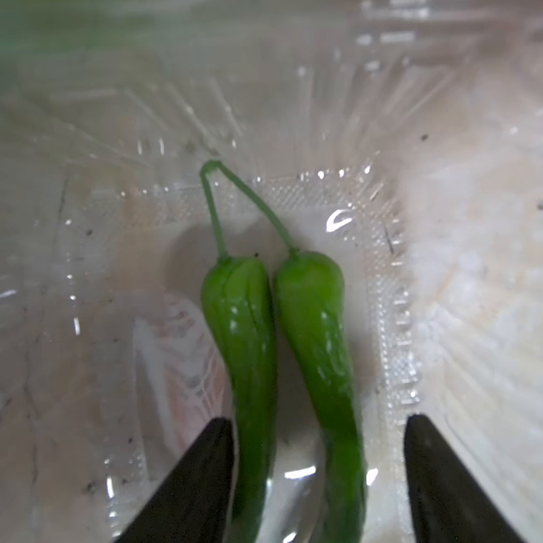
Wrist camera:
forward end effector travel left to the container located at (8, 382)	1.2 cm.
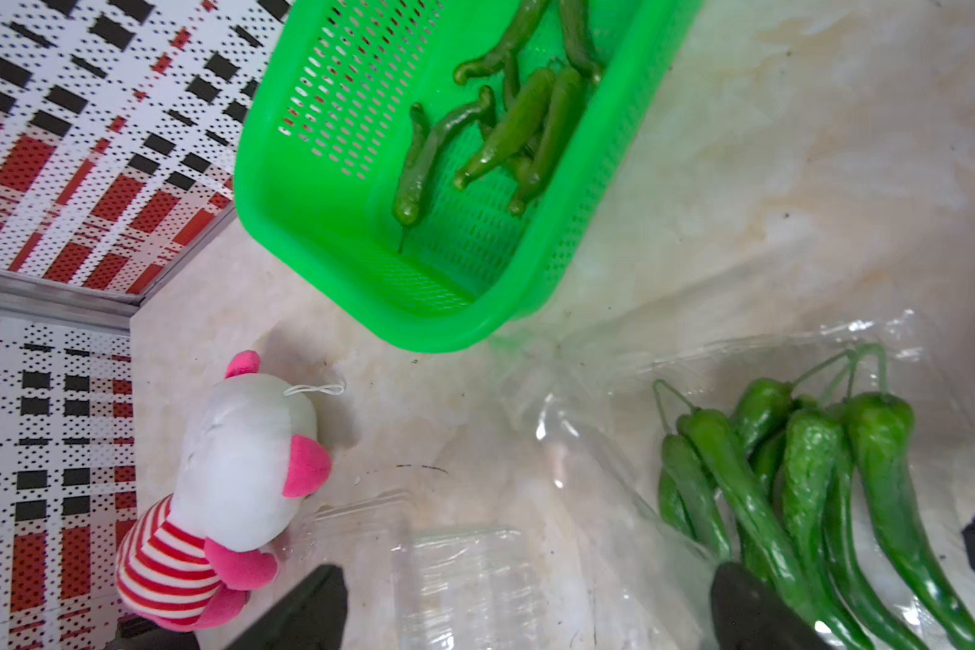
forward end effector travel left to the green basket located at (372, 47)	32.4 cm.
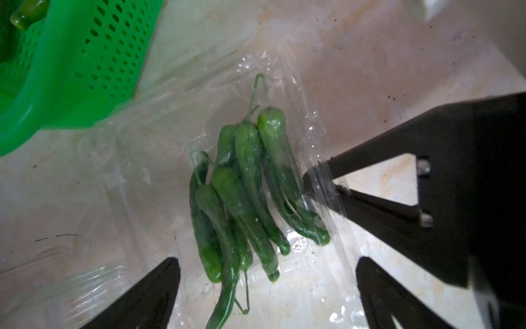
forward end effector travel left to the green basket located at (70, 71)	6.6 cm.
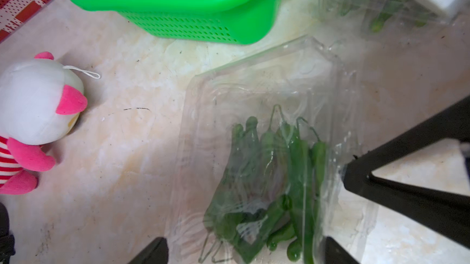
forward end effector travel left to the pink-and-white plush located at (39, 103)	16.6 cm.
